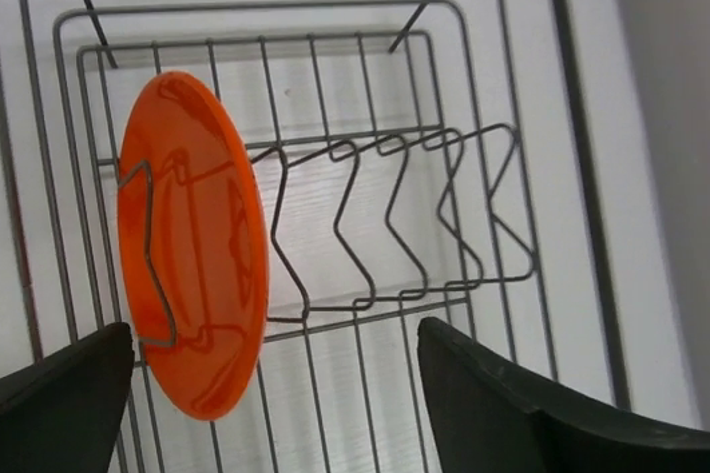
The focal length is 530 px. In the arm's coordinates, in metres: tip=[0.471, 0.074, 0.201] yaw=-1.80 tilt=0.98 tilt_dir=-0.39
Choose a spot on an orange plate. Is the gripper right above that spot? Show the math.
Orange plate: at (207, 253)
Where the gripper would land: (254, 327)
Gap right in the picture ≈ -0.015 m
Gap up in the picture ≈ 0.028 m
Picture right, in the arm's axes = (cos(yaw), sin(yaw)) = (cos(-1.80), sin(-1.80)) = (-0.227, -0.974)
Picture up, in the arm's axes = (-sin(yaw), cos(yaw)) = (0.974, -0.227)
Move = gap right · picture right + gap up · picture up = -0.015 · (-0.227, -0.974) + 0.028 · (0.974, -0.227) = (0.031, 0.008) m
New position = tip + move = (0.471, 0.074) + (0.031, 0.008) = (0.502, 0.082) m
Distance to move = √(0.031² + 0.008²) = 0.032 m
Lined up (within 0.02 m)? 0.032 ≥ 0.02, so no
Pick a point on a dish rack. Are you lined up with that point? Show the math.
Dish rack: at (404, 111)
Where the gripper would land: (254, 327)
Gap right in the picture ≈ 0.118 m
Gap up in the picture ≈ 0.134 m
Picture right, in the arm's axes = (cos(yaw), sin(yaw)) = (cos(-1.80), sin(-1.80)) = (-0.227, -0.974)
Picture up, in the arm's axes = (-sin(yaw), cos(yaw)) = (0.974, -0.227)
Move = gap right · picture right + gap up · picture up = 0.118 · (-0.227, -0.974) + 0.134 · (0.974, -0.227) = (0.104, -0.145) m
New position = tip + move = (0.471, 0.074) + (0.104, -0.145) = (0.575, -0.071) m
Distance to move = √(0.104² + (-0.145)²) = 0.178 m
Lined up (within 0.02 m)? 0.178 ≥ 0.02, so no
